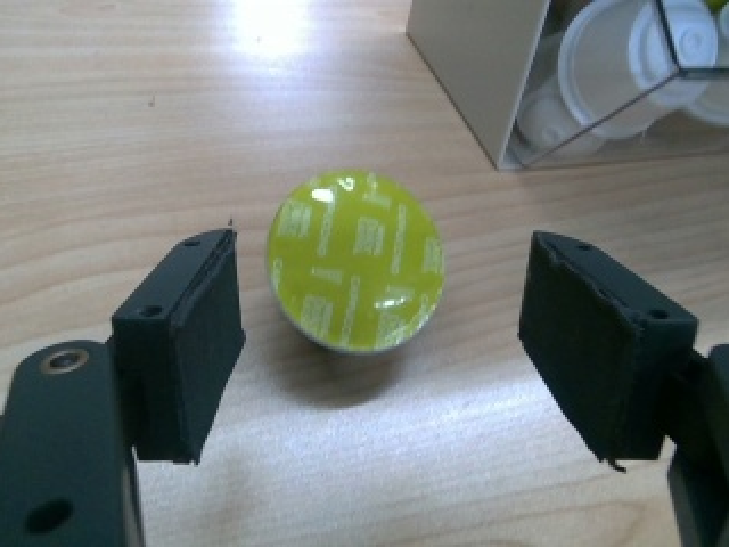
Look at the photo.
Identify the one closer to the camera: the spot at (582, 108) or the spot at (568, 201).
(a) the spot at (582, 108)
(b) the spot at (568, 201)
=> a
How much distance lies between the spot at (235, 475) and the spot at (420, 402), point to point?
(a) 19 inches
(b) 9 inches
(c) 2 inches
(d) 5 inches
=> c
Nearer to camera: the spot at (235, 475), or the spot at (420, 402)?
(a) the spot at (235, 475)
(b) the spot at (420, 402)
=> a
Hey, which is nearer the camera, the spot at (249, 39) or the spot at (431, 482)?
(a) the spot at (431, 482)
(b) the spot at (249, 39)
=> a
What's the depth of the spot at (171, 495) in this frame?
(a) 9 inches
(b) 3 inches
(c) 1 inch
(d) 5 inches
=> d
